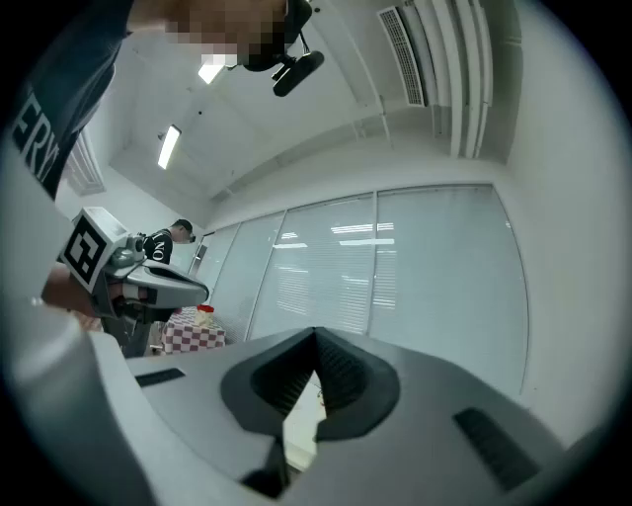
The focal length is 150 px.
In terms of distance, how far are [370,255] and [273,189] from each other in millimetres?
1834

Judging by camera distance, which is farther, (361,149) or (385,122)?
(361,149)

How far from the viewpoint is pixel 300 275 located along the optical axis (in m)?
1.283

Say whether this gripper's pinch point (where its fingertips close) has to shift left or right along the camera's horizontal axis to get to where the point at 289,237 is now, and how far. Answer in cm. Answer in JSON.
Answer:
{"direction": "left", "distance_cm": 27.4}

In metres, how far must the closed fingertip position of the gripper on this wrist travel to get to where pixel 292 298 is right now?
1.181

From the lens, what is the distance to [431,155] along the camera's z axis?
3.695 feet

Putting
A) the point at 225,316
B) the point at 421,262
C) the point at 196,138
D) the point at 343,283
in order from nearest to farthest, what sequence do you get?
the point at 421,262, the point at 343,283, the point at 225,316, the point at 196,138

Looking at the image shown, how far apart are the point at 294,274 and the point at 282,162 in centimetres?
199.7

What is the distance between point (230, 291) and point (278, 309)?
0.836 metres

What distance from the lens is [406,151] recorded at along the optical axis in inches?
50.79

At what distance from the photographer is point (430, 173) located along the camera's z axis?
3.503ft

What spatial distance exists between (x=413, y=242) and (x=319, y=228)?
819 mm

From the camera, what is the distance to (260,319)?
4.176 ft

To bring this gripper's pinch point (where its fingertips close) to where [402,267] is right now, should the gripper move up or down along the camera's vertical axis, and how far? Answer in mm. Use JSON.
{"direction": "down", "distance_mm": 57}

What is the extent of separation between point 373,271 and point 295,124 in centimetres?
203.3

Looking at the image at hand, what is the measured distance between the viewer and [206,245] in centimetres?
297.1

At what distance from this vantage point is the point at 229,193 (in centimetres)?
297.8

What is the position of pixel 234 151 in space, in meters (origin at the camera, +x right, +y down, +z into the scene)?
(-1.392, -1.689, 2.074)

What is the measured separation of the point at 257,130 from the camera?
5.681 feet

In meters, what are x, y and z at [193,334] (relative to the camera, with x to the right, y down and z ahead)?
(-1.101, 0.745, 1.002)

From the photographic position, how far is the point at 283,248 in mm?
1522

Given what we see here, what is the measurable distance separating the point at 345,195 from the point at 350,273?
2.530 feet

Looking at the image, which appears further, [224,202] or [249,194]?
[224,202]

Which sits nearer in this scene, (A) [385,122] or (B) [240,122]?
(A) [385,122]

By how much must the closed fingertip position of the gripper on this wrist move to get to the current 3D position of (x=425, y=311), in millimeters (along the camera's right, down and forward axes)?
(659, 312, 639)

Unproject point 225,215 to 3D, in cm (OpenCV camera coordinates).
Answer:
(-184.1, -71.3, 271.5)

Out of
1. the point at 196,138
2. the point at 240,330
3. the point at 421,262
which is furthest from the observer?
the point at 196,138
